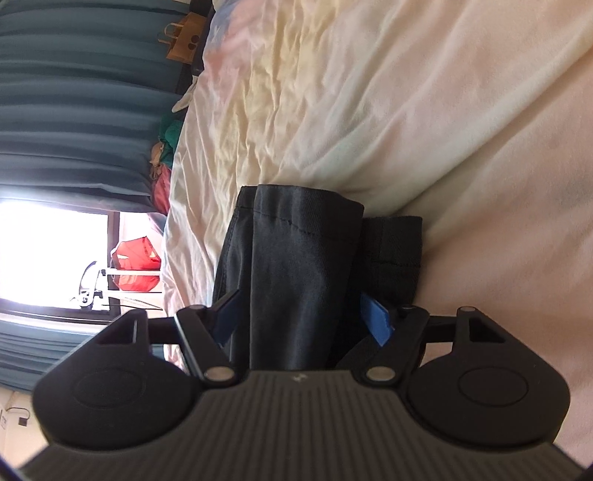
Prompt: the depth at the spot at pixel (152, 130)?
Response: 145.2 cm or so.

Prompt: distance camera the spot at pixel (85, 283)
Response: Roughly 106.1 cm from the viewpoint.

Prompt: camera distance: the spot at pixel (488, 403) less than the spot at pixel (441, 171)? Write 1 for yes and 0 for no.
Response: 1

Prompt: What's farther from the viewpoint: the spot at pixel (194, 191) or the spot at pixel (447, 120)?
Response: The spot at pixel (194, 191), by depth.

